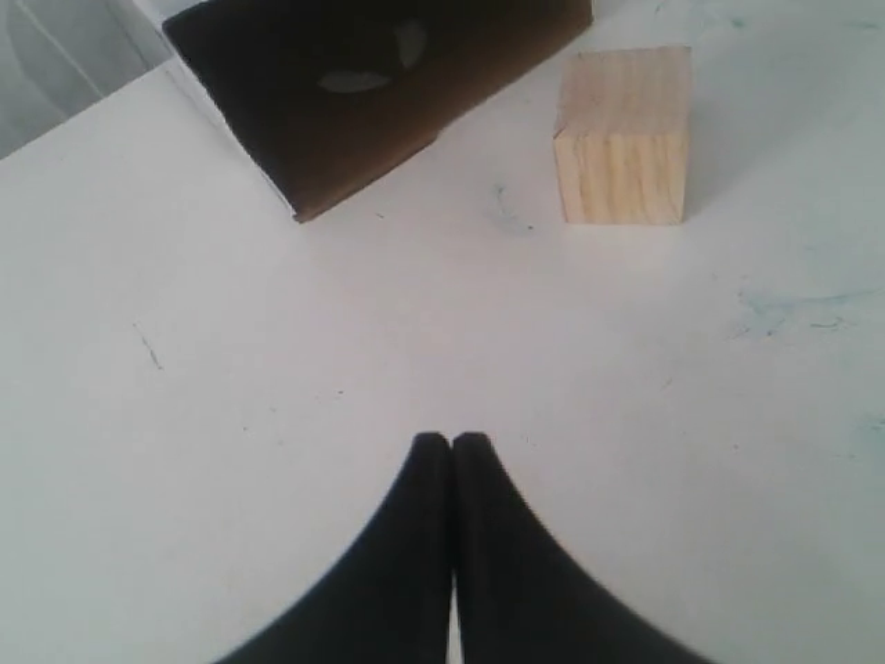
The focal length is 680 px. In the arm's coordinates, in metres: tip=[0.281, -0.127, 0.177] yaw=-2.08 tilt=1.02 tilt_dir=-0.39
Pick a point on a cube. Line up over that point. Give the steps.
Cube: at (625, 103)
Going straight down, the gripper lands at: (532, 661)
Gap right in the picture ≈ 0.068 m
Gap up in the picture ≈ 0.223 m
Picture right, in the arm's axes = (cos(yaw), sin(yaw)) = (cos(-2.08), sin(-2.08)) = (-0.487, -0.873)
Picture up, in the arm's axes = (-sin(yaw), cos(yaw)) = (0.873, -0.487)
Move = gap right × picture right + gap up × picture up = 0.068 × (-0.487, -0.873) + 0.223 × (0.873, -0.487) = (0.162, -0.168) m
New position = tip + move = (0.281, -0.127) + (0.162, -0.168) = (0.443, -0.295) m
Distance to move = √(0.162² + (-0.168)²) = 0.233 m
Already lined up (within 0.02 m)? 0.233 ≥ 0.02, so no
